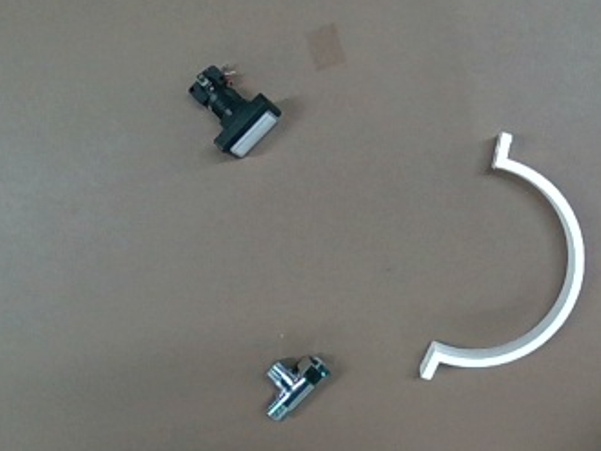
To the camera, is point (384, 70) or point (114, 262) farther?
point (114, 262)

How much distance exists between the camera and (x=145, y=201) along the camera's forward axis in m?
0.572

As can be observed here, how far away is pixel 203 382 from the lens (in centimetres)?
57.3

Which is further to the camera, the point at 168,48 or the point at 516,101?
the point at 168,48

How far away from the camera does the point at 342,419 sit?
0.559 meters

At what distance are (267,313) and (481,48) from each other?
25.8 centimetres

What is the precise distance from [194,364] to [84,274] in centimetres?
11.2

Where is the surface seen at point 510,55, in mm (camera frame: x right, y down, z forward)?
(156, -125, 528)

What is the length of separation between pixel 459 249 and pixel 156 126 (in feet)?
0.824

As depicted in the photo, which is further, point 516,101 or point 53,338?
point 53,338

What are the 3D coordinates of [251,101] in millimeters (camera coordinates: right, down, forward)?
(-35, -89, 530)

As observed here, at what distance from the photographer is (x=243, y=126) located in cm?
52.6

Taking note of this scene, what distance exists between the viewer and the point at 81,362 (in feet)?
1.923

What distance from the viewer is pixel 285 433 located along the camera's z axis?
0.566 metres

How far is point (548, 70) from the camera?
52.4 centimetres

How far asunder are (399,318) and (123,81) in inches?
10.98

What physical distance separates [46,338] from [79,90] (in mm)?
199

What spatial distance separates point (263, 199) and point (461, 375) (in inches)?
8.15

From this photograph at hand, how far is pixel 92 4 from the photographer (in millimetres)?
569

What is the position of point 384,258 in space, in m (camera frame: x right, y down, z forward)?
(0.065, 0.026, 0.548)

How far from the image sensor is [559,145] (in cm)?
52.6
